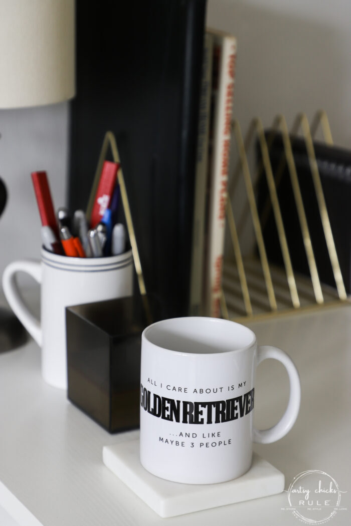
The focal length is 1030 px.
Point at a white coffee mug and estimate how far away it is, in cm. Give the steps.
Pixel: (204, 399)
Endpoints: (197, 483), (211, 318)
Span in the image = √((211 − 197)² + (483 − 318)²) = 166 px
Actual span ≈ 11.6 cm
Distance = focal length × actual span / span in the image = 1030 × 11.6 / 166 = 72.0 cm
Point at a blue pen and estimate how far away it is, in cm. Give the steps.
Pixel: (108, 231)
Endpoints: (107, 208), (108, 255)
Span in the image = √((108 − 107)² + (255 − 208)²) = 47 px
Actual span ≈ 4.1 cm
Distance = focal length × actual span / span in the image = 1030 × 4.1 / 47 = 89.9 cm
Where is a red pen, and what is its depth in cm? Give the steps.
Pixel: (44, 201)
Endpoints: (36, 171), (57, 238)
Span in the image = √((57 − 36)² + (238 − 171)²) = 70 px
Actual span ≈ 6.2 cm
Distance = focal length × actual span / span in the image = 1030 × 6.2 / 70 = 91.2 cm
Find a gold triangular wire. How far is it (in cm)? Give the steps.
Pixel: (321, 201)
Endpoints: (301, 113), (343, 299)
Span in the image = √((343 − 301)² + (299 − 113)²) = 191 px
Actual span ≈ 21.6 cm
Distance = focal length × actual span / span in the image = 1030 × 21.6 / 191 = 116.5 cm
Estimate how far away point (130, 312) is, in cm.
85.7
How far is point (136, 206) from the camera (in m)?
1.08
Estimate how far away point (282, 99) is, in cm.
133.0
